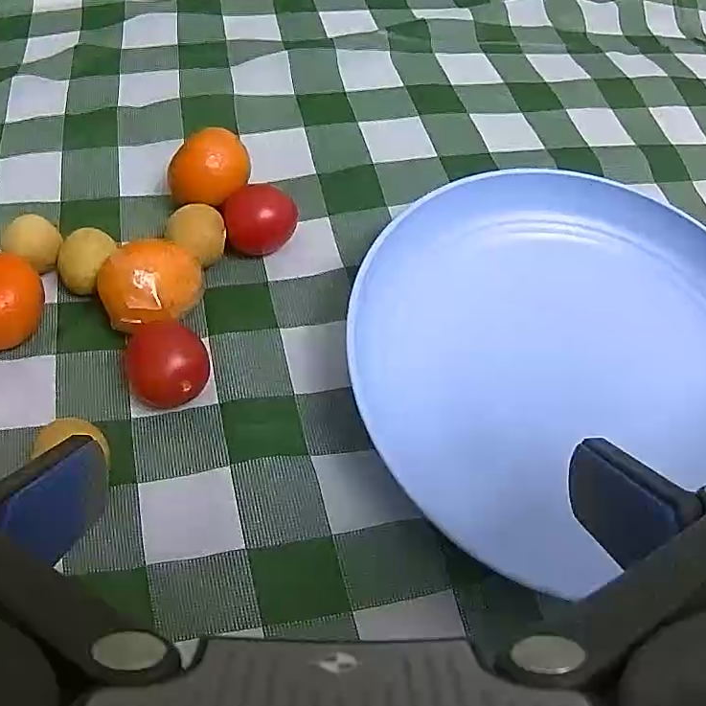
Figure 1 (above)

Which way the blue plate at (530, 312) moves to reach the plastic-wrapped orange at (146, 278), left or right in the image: left.
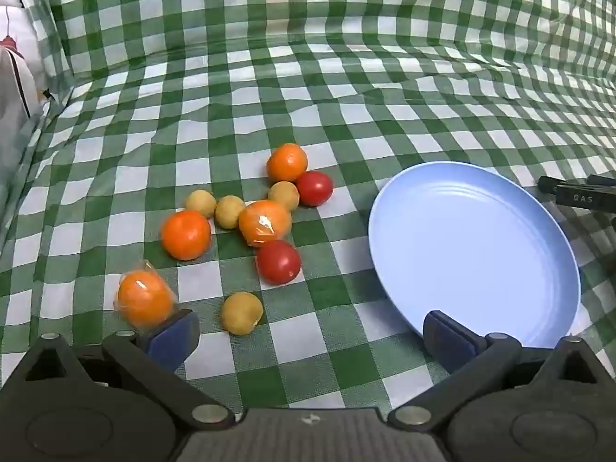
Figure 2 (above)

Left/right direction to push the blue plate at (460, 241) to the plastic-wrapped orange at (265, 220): left.
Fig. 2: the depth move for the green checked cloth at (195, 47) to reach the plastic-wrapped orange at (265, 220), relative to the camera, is closer
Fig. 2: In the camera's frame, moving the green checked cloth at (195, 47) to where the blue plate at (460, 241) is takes 30.3 cm to the right, 28.1 cm down and 15.6 cm back.
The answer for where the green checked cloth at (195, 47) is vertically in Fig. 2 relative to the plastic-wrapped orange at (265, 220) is up.
